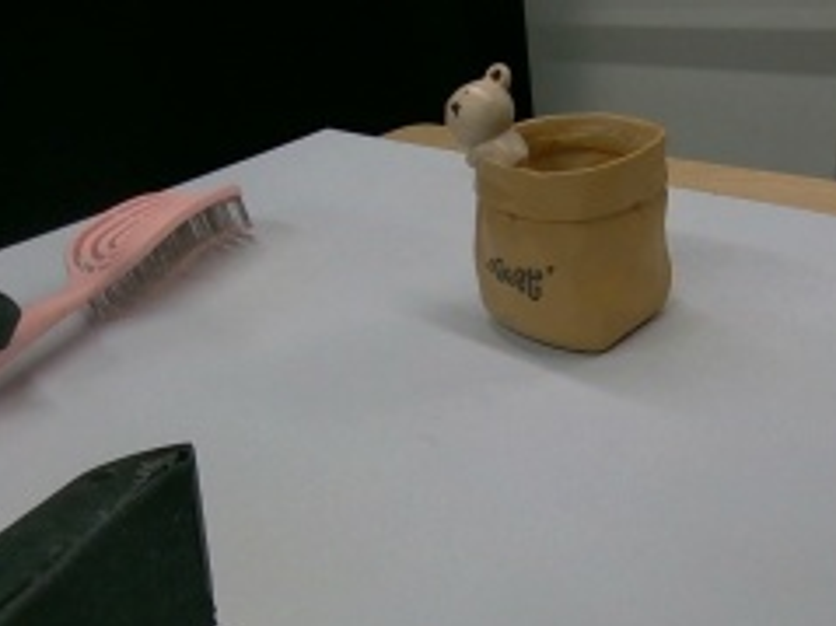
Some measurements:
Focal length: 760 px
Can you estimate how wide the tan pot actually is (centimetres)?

7.5 cm.

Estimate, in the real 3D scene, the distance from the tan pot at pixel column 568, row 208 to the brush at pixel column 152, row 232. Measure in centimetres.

26.7 cm.

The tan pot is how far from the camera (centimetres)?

27.7 cm.

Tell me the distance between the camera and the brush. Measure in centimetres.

42.4 cm.

